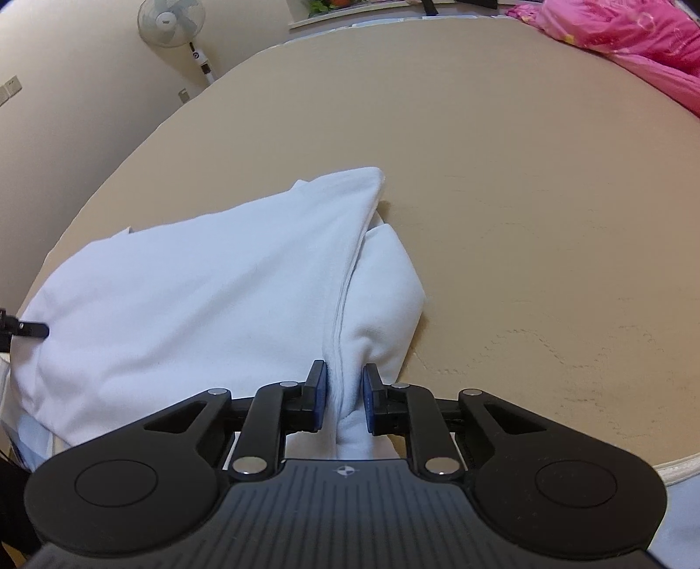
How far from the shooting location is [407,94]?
0.458 meters

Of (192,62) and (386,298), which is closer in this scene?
(386,298)

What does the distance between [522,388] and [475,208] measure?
0.161 metres

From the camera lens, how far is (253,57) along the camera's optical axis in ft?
3.833

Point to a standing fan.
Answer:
[173,22]

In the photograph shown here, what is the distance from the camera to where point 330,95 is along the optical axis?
52.8 cm

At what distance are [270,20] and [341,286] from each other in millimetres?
2391

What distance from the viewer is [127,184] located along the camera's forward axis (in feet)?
1.822

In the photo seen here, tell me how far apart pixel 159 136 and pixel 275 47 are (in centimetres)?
86.8

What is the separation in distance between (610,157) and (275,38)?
2.292 m

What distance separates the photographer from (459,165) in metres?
0.310

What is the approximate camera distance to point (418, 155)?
334 mm

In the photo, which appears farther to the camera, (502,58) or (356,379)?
(502,58)

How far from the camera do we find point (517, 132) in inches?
13.13

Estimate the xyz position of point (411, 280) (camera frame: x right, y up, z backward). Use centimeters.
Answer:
(3.1, 0.9, -17.5)

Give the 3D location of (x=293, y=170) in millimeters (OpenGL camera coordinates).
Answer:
(-71, 151, -370)

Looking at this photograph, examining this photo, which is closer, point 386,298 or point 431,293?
point 386,298

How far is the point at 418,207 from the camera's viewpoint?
0.282 m
